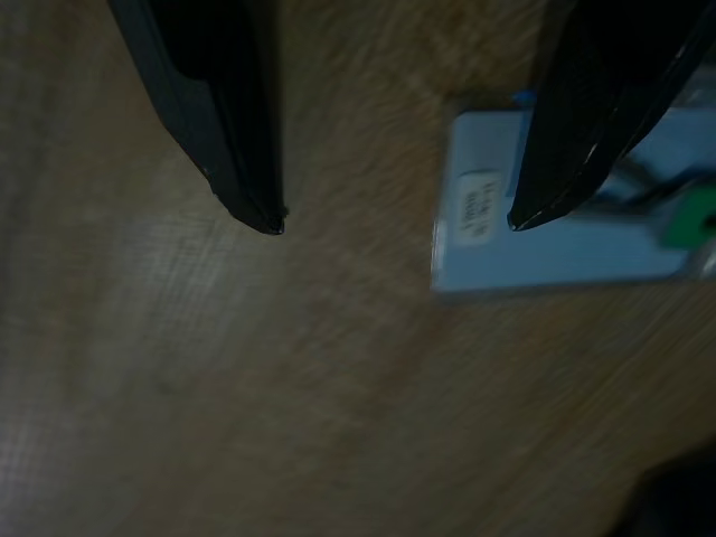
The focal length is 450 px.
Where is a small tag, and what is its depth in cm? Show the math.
Location: (478, 187)
Edges: (457, 207), (497, 209)
Size in pixels = sqrt((497 - 457)^2 + (209 - 207)^2) = 40 px
Physical size: about 1.2 cm
Depth = focal length * physical size / size in pixels = 450 * 1.2 / 40 = 13.5 cm
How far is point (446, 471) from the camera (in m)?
0.196
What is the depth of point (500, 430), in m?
0.184
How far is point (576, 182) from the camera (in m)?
0.082
